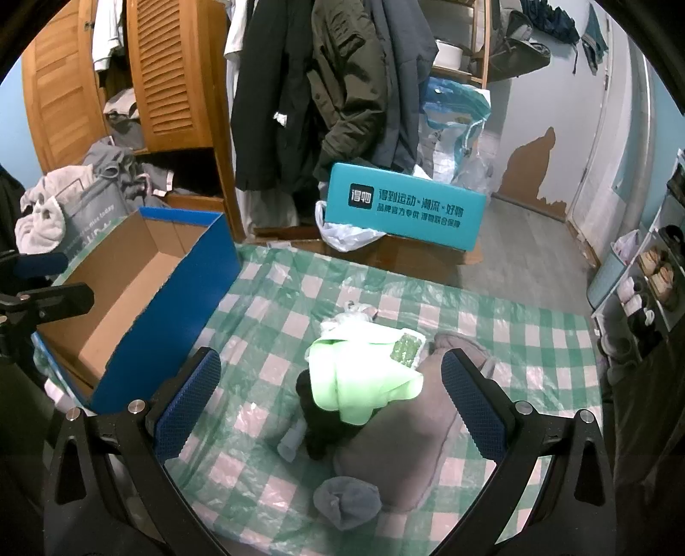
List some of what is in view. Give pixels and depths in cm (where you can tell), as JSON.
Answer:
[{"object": "rolled gray sock", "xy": [347, 501], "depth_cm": 16.3}, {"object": "green-and-white checked cloth", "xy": [274, 325], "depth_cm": 34.1}, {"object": "teal shoebox", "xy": [407, 210], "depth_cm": 53.4}, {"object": "floor before hanging dark coats", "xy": [467, 284]}, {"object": "light green cloth", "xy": [364, 381], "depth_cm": 25.2}]

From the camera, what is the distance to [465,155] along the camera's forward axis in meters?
0.49

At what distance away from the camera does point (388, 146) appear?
1.716 ft

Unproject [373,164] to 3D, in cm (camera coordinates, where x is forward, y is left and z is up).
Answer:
(55.9, -9.5, 25.7)

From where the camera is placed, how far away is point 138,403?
6.0 centimetres

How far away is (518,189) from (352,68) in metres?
1.46

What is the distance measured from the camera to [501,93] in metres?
0.71

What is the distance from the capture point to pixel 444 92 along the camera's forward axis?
1.404 feet

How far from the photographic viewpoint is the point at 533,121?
0.97m

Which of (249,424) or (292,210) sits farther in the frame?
(292,210)

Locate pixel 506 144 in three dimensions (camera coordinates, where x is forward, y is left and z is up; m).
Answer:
(1.152, -1.029, 0.778)

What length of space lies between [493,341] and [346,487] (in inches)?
11.01

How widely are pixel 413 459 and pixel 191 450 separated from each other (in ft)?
0.77

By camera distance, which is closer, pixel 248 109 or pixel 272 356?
pixel 272 356

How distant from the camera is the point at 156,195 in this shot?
93.1 cm

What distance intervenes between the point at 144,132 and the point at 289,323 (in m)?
1.01

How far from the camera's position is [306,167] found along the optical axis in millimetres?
630
